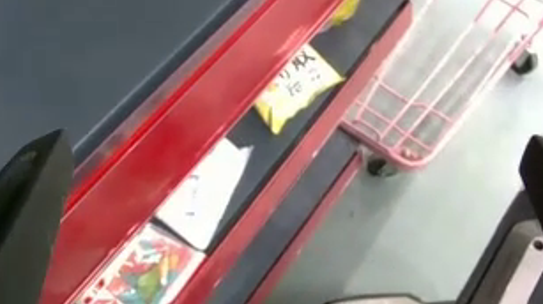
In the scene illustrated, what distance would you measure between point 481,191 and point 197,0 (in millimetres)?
1258

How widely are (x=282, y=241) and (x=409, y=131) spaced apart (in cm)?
39.9

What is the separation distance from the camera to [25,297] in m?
0.097

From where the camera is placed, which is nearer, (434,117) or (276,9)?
(276,9)

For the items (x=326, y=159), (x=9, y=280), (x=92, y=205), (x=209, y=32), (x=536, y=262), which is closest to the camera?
(x=9, y=280)

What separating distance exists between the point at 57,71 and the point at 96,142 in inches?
1.49

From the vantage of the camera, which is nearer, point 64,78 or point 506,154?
point 64,78

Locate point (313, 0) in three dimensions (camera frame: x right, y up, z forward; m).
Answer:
(0.022, 0.078, 0.305)

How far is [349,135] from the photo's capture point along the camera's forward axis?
122.5 centimetres

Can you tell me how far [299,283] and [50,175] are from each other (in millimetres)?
1112

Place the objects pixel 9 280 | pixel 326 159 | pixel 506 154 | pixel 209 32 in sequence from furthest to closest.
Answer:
pixel 506 154, pixel 326 159, pixel 209 32, pixel 9 280

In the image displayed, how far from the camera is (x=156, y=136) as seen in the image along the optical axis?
0.797ft

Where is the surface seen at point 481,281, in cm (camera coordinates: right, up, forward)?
(14.2, -8.8, 39.1)

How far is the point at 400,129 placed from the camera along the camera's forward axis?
128.8 cm

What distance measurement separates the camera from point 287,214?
1.131m

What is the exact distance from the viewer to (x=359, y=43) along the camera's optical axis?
834 mm

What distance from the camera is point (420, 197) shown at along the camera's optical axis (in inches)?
53.14

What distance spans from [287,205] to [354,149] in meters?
0.202

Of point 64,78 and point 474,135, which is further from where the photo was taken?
point 474,135

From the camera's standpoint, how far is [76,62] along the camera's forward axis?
24.4 cm

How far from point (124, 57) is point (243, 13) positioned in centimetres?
6.0

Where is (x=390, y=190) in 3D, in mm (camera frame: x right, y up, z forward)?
(271, -89, 1338)

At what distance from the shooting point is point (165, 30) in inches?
10.16
